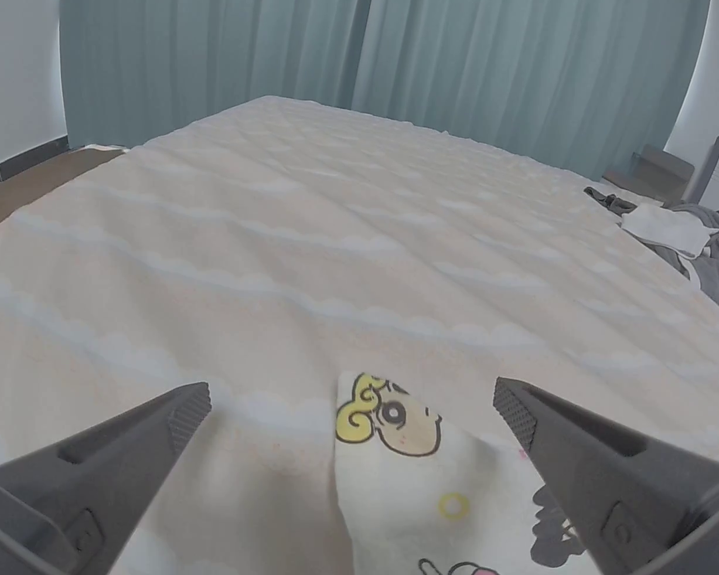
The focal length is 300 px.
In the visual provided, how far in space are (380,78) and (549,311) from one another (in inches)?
45.20

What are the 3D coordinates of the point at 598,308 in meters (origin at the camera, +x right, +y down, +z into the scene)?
(0.228, 0.027, 0.248)

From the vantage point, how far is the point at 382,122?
30.26 inches

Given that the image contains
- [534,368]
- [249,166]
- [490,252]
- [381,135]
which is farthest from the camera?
[381,135]

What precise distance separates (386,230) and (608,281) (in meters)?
0.273

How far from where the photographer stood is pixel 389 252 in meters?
0.247

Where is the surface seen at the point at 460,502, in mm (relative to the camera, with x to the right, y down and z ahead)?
(41, 90, 111)

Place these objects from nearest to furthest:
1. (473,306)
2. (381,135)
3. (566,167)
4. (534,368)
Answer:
(534,368) < (473,306) < (381,135) < (566,167)

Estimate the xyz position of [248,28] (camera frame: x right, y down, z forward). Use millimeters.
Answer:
(-449, -1017, 888)

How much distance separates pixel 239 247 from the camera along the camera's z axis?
0.219 m

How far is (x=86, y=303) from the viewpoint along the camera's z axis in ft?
0.473

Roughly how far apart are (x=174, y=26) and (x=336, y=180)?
4.379 ft

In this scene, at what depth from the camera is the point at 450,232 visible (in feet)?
0.980

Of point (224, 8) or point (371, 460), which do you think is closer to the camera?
point (371, 460)

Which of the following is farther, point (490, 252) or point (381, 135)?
point (381, 135)

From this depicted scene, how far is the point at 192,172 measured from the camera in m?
0.302

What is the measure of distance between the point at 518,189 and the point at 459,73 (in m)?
0.805

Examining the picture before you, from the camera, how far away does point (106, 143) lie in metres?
1.232

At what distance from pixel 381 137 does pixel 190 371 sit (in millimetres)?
614

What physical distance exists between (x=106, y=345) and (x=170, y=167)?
262 millimetres

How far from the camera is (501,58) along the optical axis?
92.4 cm

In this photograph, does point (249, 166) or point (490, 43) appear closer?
point (249, 166)

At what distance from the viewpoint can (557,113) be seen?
1.049 meters
